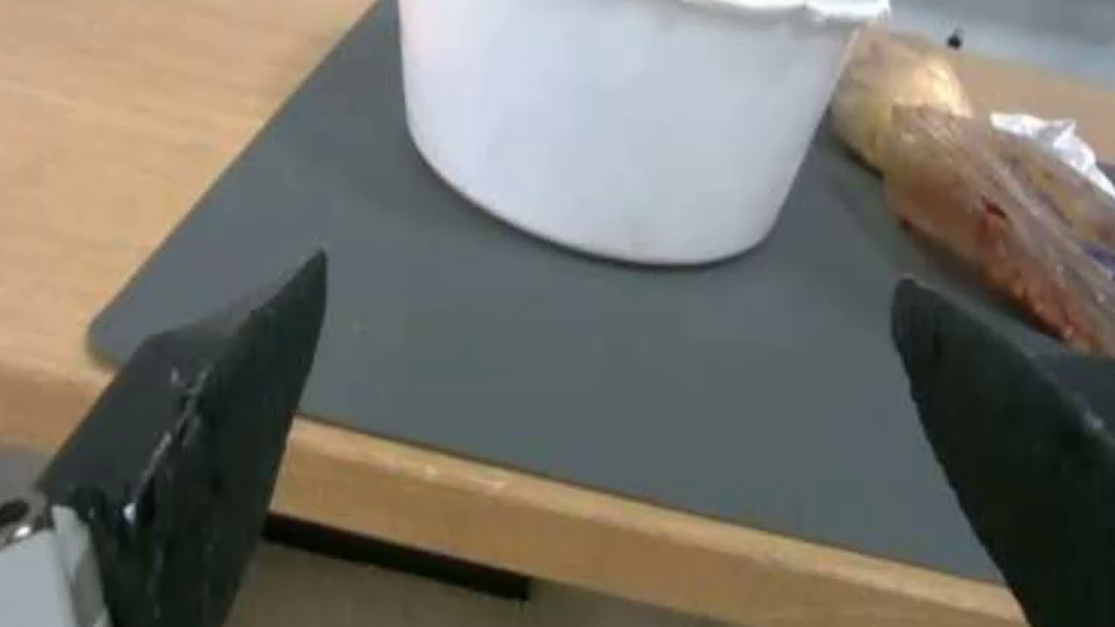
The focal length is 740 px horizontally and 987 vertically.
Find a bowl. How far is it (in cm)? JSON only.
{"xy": [626, 85], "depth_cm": 27.0}
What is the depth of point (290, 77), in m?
0.39
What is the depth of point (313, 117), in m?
0.36
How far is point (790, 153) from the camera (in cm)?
31.5
